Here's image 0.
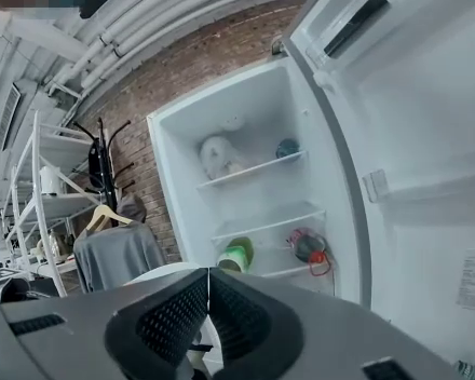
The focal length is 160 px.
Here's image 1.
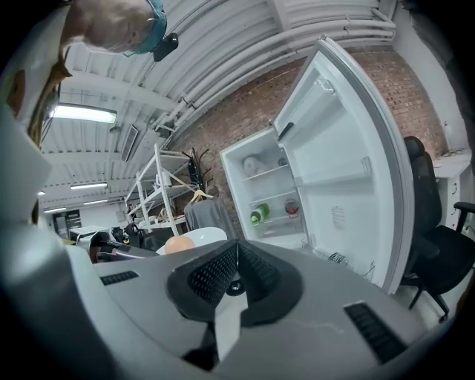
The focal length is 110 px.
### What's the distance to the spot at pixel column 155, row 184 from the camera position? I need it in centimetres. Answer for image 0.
106.6 cm.

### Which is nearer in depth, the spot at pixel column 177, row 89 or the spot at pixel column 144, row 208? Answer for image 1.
The spot at pixel column 177, row 89.

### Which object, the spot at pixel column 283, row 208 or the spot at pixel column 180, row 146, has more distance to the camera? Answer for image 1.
The spot at pixel column 180, row 146.

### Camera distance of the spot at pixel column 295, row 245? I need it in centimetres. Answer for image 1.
64.4 cm.

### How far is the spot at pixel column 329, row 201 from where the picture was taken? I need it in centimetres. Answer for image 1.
36.9 cm.

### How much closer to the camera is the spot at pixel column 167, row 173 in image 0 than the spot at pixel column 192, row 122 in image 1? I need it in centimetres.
127.8 cm.

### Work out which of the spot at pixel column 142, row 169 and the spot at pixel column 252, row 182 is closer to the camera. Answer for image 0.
The spot at pixel column 252, row 182.

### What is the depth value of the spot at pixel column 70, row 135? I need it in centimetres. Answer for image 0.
77.5 cm.

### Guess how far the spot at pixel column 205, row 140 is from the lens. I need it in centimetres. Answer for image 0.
65.3 cm.

